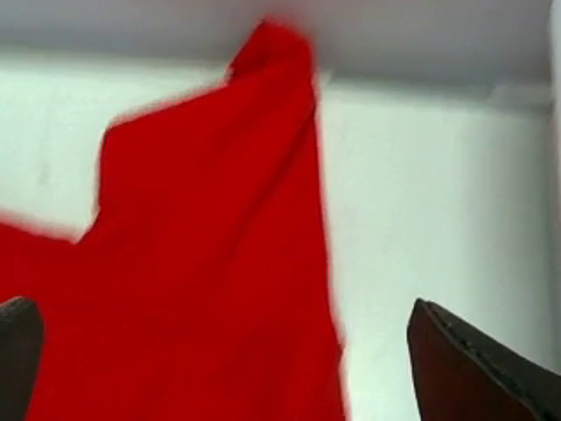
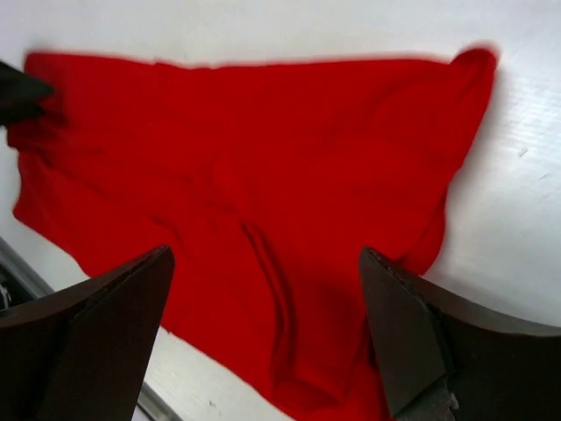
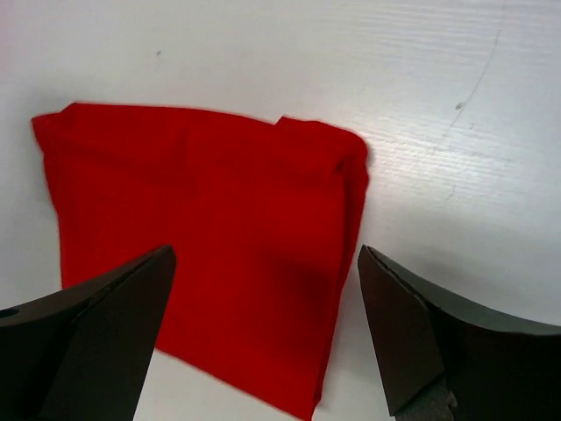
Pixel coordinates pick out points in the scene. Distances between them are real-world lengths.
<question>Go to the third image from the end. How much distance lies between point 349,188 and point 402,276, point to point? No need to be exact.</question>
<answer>6 cm</answer>
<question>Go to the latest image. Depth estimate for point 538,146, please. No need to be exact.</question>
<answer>21 cm</answer>
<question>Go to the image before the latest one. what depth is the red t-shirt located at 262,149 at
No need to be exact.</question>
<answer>27 cm</answer>
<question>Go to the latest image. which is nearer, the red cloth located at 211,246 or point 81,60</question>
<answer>the red cloth located at 211,246</answer>
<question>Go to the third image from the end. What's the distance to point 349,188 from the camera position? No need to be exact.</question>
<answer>38 cm</answer>
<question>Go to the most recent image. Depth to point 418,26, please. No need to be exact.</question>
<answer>23 cm</answer>
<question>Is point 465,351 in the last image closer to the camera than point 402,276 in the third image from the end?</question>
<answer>yes</answer>
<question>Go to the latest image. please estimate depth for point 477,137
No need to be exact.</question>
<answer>22 cm</answer>
